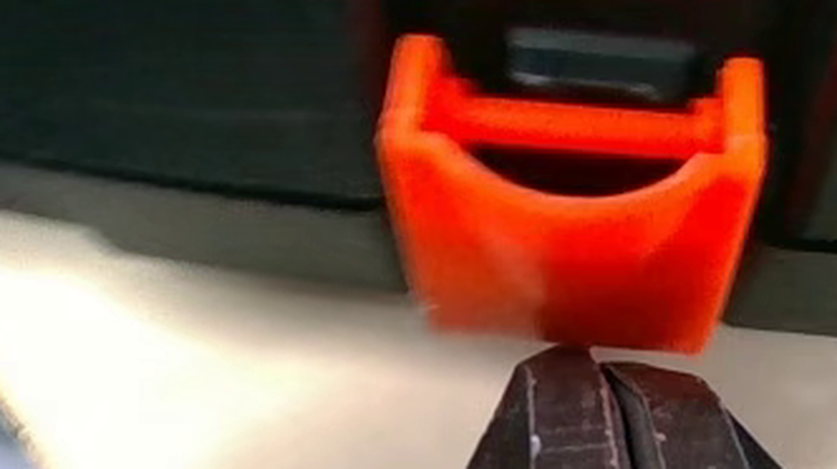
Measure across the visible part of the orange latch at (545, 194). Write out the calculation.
Physical size ≈ 2.8 cm
Endpoints: (381, 183), (755, 209)
Size in the image = sqrt((755 - 381)^2 + (209 - 183)^2) = 375 px
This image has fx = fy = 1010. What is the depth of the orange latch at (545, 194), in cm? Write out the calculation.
Distance = focal length * physical size / size in the image = 1010 * 2.8 / 375 = 7.5 cm
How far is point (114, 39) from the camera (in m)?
0.080
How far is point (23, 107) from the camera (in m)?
0.089
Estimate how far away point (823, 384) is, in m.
0.119
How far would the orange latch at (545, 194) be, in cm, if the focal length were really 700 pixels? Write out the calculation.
Distance = focal length * physical size / size in the image = 700 * 2.8 / 375 = 5.2 cm
